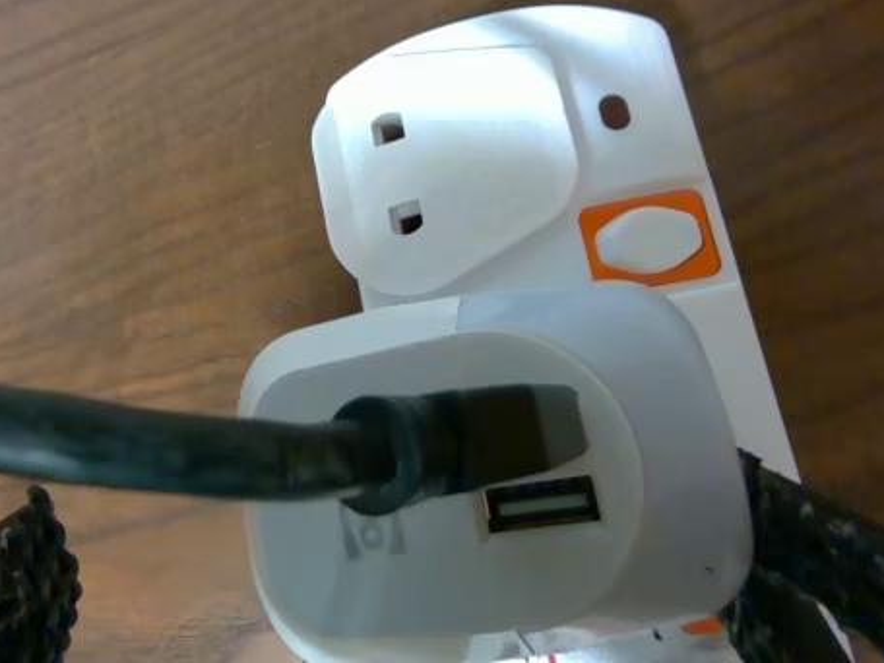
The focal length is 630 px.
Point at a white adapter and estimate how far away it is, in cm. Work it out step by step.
Position in the image: (512, 175)
Edge pixels: (240, 402), (739, 279)
Apparent size = sqrt((739 - 240)^2 + (402 - 279)^2) = 514 px
True size ≈ 8.4 cm
Depth = focal length * true size / apparent size = 630 * 8.4 / 514 = 10.3 cm
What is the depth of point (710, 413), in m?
0.07
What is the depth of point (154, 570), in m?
0.17
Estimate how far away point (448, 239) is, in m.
0.11
